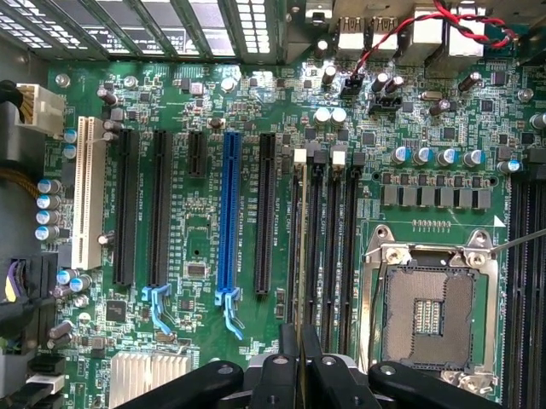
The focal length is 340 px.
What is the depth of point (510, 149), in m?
0.191
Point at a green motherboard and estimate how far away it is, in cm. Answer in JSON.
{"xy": [196, 247], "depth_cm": 19.9}
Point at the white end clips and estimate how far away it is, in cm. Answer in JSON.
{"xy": [339, 158], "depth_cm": 17.7}
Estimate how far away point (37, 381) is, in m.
0.194
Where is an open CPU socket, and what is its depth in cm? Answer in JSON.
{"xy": [426, 314], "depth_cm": 19.1}
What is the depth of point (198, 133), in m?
0.194
